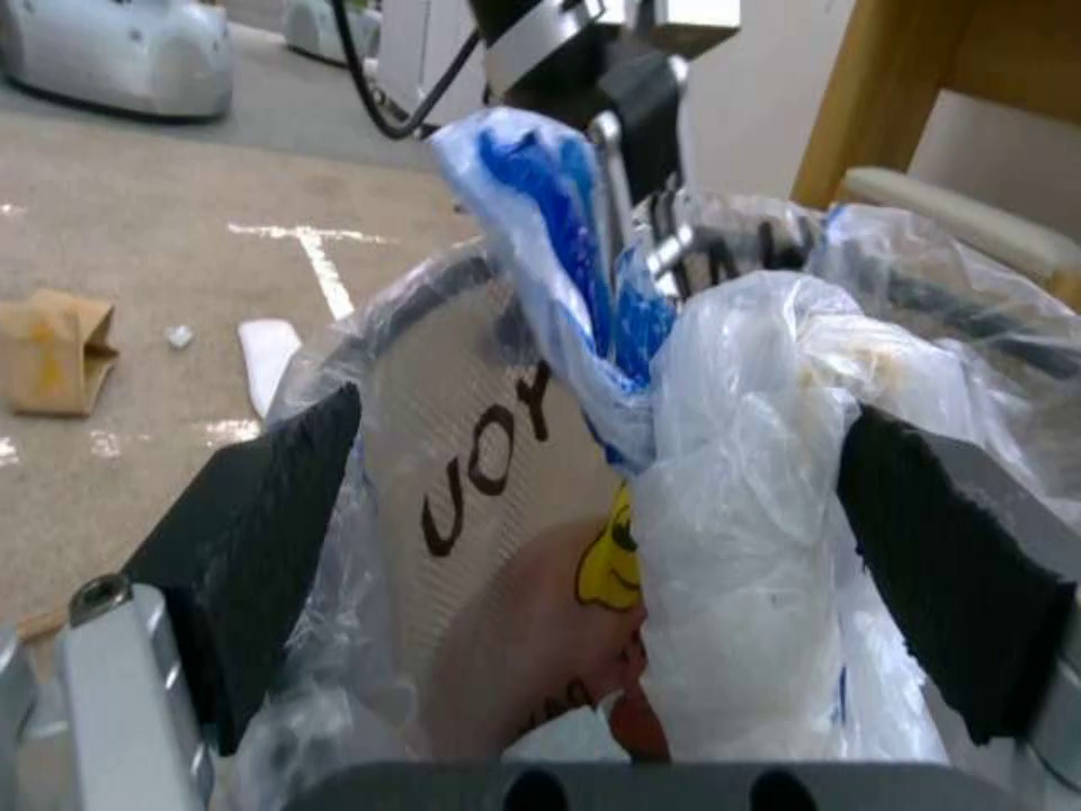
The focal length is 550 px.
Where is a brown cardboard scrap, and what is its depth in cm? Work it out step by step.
Position in the image: (50, 349)
Opposite edges: (59, 291), (59, 416)
Apparent size = 416 - 291 = 125 px
Actual size ~ 14.9 cm
Depth = focal length * actual size / apparent size = 550 * 14.9 / 125 = 65.6 cm
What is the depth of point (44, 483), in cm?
60.5
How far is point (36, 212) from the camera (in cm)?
100.3
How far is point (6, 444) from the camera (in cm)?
61.9
